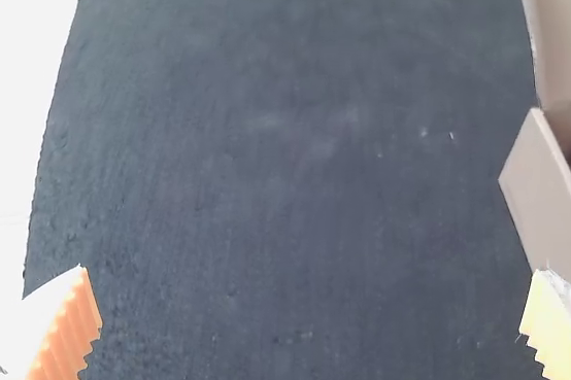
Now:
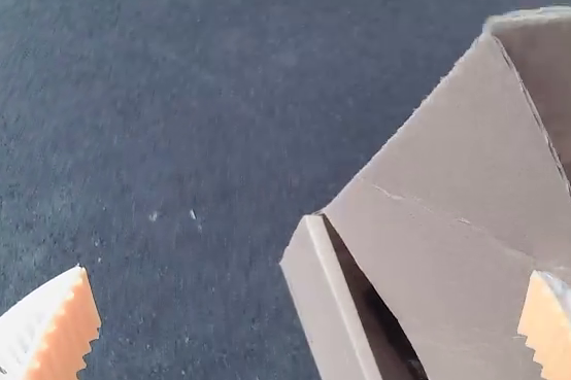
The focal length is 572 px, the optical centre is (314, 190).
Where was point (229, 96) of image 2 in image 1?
[474, 68]
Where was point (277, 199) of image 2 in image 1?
[509, 135]
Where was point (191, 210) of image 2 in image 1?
[450, 132]
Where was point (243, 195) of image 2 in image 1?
[486, 130]
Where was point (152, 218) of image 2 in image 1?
[421, 136]
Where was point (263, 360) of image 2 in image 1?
[496, 240]
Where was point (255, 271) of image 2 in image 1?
[493, 178]
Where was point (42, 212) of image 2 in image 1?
[335, 124]
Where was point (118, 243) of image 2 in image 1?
[395, 150]
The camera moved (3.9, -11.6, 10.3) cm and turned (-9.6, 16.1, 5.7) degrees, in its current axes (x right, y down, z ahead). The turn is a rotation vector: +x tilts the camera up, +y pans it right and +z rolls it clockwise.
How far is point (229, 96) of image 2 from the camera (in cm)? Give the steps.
Match in image 1: (474, 68)
Lens distortion: too large to triangulate
Depth by eye ≈ 30.0 cm
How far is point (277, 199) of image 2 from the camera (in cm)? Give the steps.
Match in image 1: (509, 135)
Lens distortion: too large to triangulate
Depth by eye ≈ 28.6 cm
